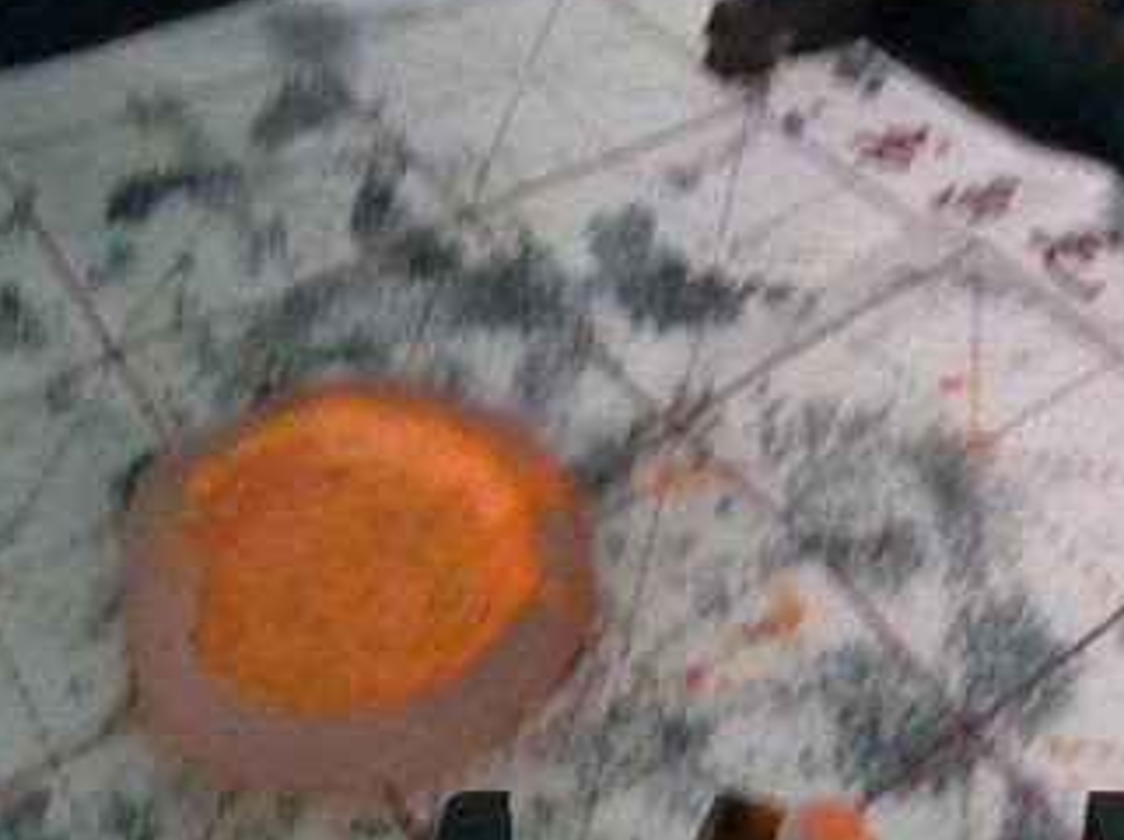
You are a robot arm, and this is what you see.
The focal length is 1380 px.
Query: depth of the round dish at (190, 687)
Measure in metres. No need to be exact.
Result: Its depth is about 0.26 metres.
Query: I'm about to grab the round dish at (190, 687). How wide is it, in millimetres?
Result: Around 93 millimetres, I'd say.
